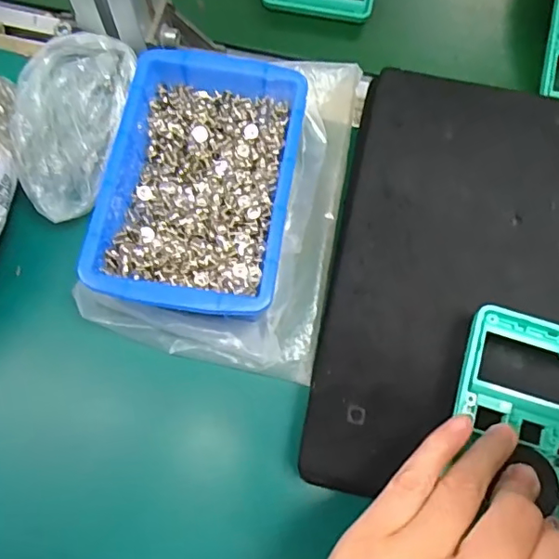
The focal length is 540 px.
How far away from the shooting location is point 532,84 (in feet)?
1.234

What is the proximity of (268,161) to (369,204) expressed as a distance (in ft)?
0.207

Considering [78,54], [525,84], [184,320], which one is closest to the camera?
[184,320]

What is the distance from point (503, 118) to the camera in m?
0.327

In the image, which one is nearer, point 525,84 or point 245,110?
point 245,110

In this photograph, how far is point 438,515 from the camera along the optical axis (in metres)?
0.208

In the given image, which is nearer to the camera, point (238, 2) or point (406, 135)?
point (406, 135)

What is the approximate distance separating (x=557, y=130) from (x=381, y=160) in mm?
109

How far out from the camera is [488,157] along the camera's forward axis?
1.052 ft

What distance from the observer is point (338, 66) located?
352 mm

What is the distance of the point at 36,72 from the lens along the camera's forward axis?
0.315 metres

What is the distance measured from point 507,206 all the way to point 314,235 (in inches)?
4.42

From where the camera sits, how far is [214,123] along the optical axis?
0.322m

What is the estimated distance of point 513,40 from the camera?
1.336 feet

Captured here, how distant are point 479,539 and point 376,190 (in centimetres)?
18.6

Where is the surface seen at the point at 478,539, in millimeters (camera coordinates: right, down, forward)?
(73, 95, 198)

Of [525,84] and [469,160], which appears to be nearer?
[469,160]

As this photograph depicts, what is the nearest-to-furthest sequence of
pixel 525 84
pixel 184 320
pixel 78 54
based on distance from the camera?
pixel 184 320 < pixel 78 54 < pixel 525 84

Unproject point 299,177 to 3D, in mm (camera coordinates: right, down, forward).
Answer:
(13, -65, 344)

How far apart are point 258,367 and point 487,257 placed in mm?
141

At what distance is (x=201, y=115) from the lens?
0.321 meters

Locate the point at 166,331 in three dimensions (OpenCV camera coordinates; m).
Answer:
(-0.062, 0.029, 0.298)

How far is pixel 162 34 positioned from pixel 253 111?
0.282 ft
